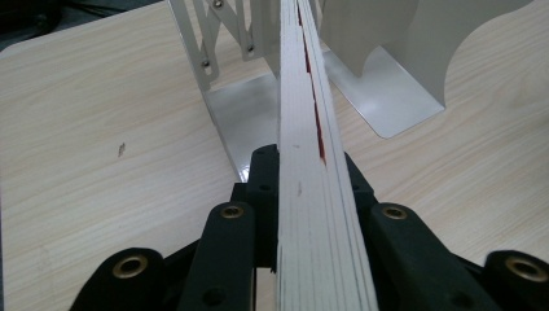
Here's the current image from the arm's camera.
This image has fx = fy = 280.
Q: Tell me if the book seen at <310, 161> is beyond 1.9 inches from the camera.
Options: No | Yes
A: Yes
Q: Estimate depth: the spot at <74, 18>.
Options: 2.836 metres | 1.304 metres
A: 1.304 metres
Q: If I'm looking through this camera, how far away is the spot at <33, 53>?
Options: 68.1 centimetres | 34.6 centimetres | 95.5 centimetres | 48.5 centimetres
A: 34.6 centimetres
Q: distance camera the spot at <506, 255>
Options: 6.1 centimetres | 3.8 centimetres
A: 6.1 centimetres
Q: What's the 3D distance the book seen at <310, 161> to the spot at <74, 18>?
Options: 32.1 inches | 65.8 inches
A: 65.8 inches
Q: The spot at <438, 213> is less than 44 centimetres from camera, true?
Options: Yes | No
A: Yes
